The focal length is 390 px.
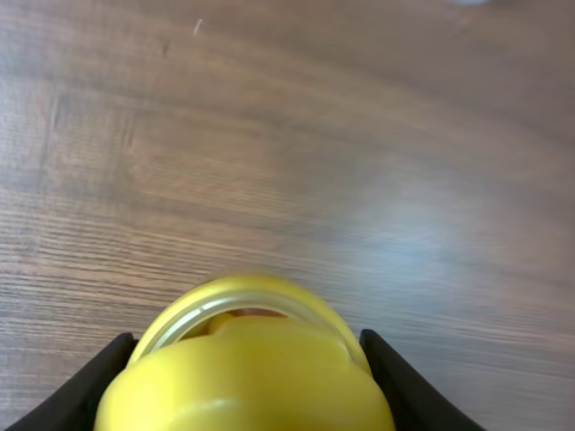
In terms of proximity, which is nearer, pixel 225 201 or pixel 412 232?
pixel 225 201

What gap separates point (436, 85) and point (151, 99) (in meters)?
0.177

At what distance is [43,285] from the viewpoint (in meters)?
0.190

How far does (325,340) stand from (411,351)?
0.236 m

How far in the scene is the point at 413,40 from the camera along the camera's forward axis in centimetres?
24.6

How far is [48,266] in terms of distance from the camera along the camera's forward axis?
0.190m

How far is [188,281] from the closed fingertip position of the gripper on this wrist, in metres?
0.131

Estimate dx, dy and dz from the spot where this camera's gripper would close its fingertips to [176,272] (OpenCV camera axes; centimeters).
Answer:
(-5.2, -0.2, 11.9)

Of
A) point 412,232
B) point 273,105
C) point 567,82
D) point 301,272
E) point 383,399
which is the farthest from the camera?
point 567,82

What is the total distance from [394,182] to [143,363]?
8.56 inches

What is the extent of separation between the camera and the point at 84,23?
0.181m

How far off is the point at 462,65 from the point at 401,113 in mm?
54

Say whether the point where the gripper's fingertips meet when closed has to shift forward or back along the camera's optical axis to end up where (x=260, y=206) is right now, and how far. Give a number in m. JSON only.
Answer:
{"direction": "forward", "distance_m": 0.131}

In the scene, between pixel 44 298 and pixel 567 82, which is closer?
pixel 44 298

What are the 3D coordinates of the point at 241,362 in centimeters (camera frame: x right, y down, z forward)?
(-0.7, 2.3, 6.2)

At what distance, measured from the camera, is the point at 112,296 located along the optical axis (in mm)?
203

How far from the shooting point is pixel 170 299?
0.705 feet

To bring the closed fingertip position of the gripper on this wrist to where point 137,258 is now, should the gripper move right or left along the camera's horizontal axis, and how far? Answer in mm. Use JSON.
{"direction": "left", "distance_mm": 72}

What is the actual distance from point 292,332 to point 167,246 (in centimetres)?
15.7

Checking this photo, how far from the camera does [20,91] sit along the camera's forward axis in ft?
0.575

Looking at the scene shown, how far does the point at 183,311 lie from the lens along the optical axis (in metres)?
0.083

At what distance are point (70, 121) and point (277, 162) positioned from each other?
11.2 cm

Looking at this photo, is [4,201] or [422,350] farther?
[422,350]

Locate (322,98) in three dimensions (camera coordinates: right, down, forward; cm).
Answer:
(2.0, -6.8, 23.0)

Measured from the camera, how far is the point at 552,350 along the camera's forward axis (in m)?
0.330

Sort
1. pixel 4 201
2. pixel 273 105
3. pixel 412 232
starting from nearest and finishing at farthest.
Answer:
pixel 4 201
pixel 273 105
pixel 412 232

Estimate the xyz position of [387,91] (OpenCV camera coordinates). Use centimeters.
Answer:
(6.1, -7.6, 24.5)
